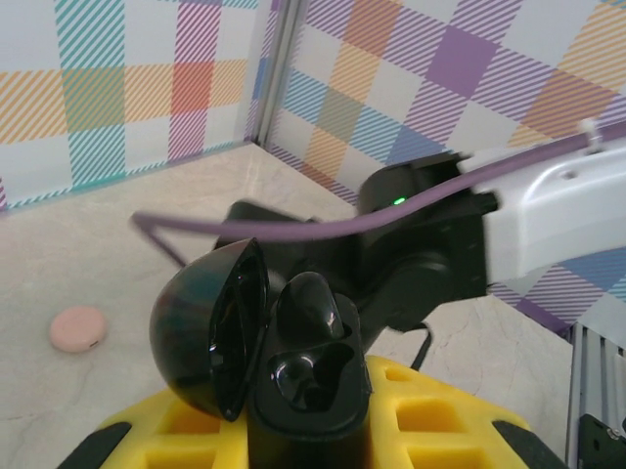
Input: I'd like the distance from the camera to the spot at pixel (513, 195). (in centimetres)
Output: approximately 17.7 cm
Input: Using depth, how far is the open black case at (210, 332) from the spot at pixel (279, 186)? (in centimetres)
Output: approximately 68.7 cm
Input: Find the depth of the spot at pixel (308, 146). (in centimetres)
Output: approximately 85.6 cm
